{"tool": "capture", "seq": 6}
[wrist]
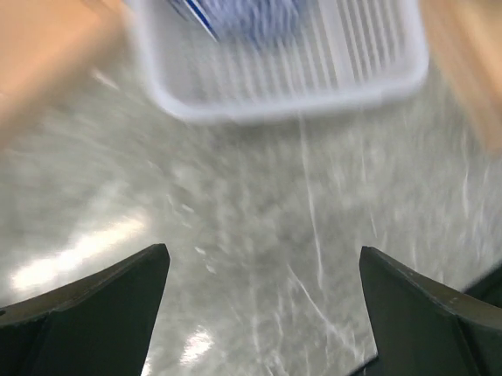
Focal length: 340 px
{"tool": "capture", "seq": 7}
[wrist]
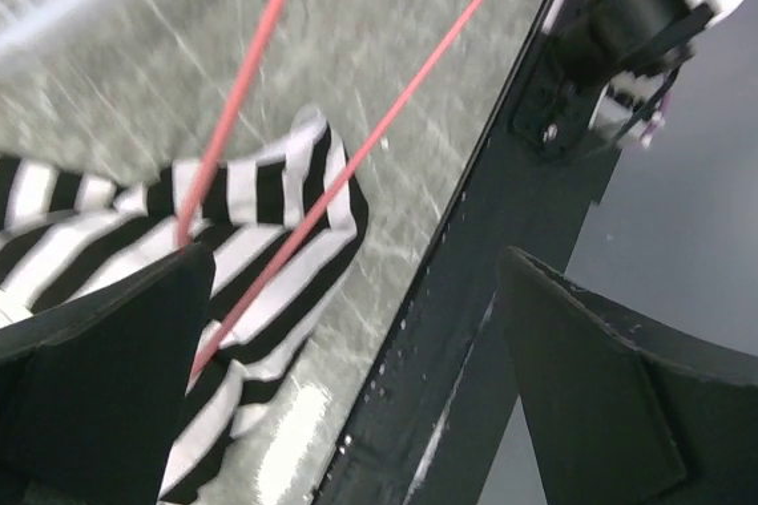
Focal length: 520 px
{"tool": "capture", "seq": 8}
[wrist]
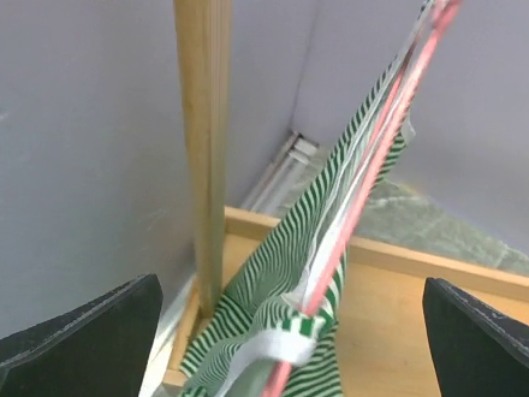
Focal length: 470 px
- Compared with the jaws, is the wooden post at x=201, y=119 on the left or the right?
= left
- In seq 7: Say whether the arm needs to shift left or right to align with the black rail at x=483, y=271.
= right
